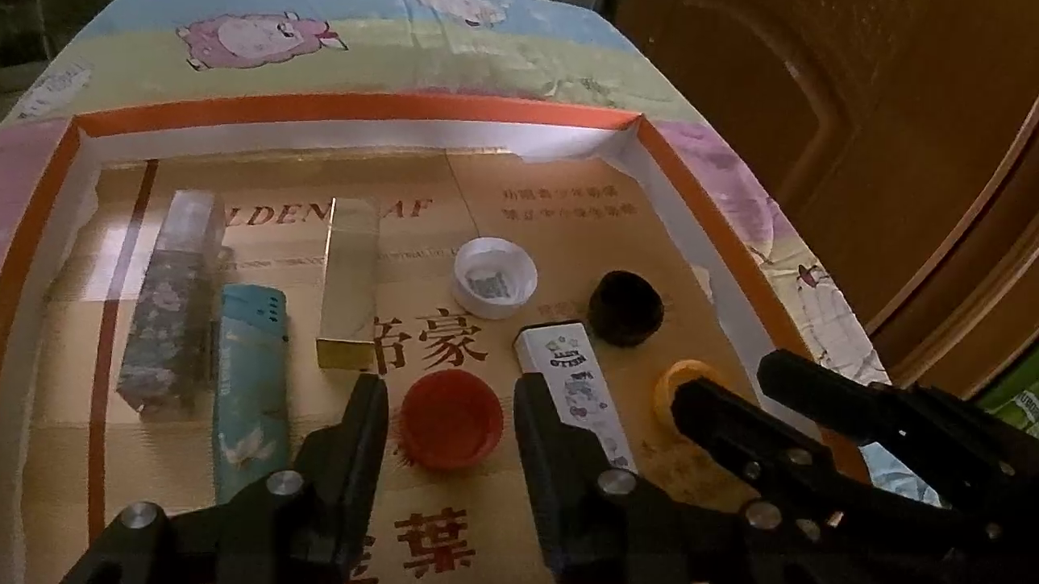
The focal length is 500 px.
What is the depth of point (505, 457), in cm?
14.8
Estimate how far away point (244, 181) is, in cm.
20.6
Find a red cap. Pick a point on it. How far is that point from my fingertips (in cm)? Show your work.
Where the fingertips would meet: at (454, 388), depth: about 13.1 cm
Red cap: at (449, 419), depth: about 14.2 cm
Forward = object depth - fingertip depth = 14.2 - 13.1 = 1.1 cm
Right of the fingertips: about -0.1 cm
Down from the fingertips: about 1.3 cm
Distance = sqrt(forward^2 + right^2 + down^2) = sqrt(1.1^2 + (-0.1)^2 + 1.3^2) = 1.7 cm
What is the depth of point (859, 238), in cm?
44.0
